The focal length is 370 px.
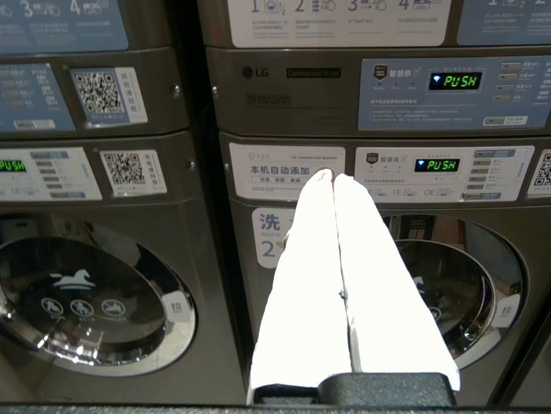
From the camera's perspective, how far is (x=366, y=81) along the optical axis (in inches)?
20.90

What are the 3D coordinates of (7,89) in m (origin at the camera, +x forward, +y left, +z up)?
(0.600, 0.410, 0.179)

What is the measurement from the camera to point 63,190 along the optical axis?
705mm

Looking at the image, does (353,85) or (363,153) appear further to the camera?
(363,153)

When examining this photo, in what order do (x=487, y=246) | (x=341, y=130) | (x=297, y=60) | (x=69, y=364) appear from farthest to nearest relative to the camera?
(x=69, y=364), (x=487, y=246), (x=341, y=130), (x=297, y=60)

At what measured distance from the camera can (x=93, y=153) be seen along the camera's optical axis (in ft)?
2.162

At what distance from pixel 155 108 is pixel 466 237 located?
1.947 feet

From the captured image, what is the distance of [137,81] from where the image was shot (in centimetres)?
58.6

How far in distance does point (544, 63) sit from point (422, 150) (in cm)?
19.6

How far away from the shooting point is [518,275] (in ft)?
2.398

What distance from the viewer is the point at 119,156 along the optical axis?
662 mm

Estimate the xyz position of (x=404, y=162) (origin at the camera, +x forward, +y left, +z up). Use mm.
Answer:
(597, -209, 72)

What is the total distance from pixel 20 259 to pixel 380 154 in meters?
0.802

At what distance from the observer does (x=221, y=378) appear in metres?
1.064

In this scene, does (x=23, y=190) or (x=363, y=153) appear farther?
(x=23, y=190)

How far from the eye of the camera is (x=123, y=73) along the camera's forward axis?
0.579 meters

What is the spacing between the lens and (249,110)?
585 millimetres

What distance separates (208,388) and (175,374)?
10.8cm

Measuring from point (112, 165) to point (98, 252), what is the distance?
0.236 m

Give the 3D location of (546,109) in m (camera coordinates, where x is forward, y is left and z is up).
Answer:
(0.529, -0.400, 0.144)

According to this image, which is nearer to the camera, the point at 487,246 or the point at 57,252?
the point at 487,246

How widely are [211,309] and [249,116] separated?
20.14 inches

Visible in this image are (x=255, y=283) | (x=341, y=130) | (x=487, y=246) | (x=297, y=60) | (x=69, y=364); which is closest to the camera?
(x=297, y=60)
